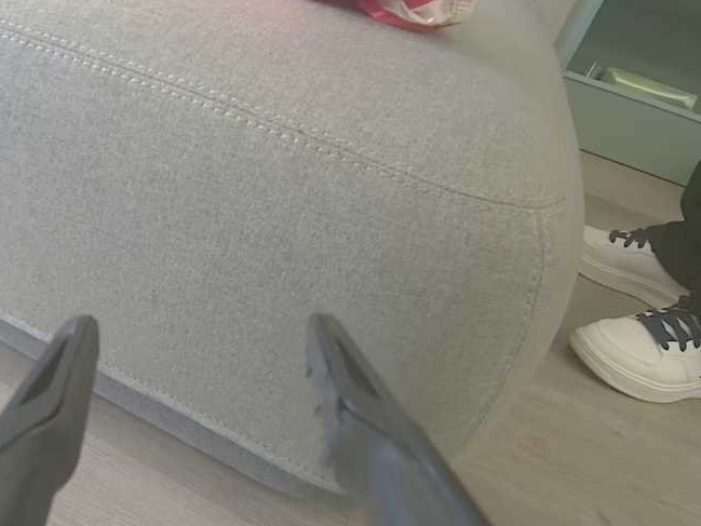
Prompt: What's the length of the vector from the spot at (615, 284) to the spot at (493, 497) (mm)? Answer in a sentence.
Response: As the crow flies, the spot at (615, 284) to the spot at (493, 497) is 557mm.

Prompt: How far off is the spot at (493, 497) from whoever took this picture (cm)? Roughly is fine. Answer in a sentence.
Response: From where the picture was taken, the spot at (493, 497) is about 57cm away.

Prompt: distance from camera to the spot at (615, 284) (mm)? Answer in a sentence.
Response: In camera coordinates, the spot at (615, 284) has a depth of 1003mm.

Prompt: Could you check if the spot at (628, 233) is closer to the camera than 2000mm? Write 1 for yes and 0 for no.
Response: 1

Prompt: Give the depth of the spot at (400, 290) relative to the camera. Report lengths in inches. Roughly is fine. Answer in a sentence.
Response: The camera is separated from the spot at (400, 290) by 11in.

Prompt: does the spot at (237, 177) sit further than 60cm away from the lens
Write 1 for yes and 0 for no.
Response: 0

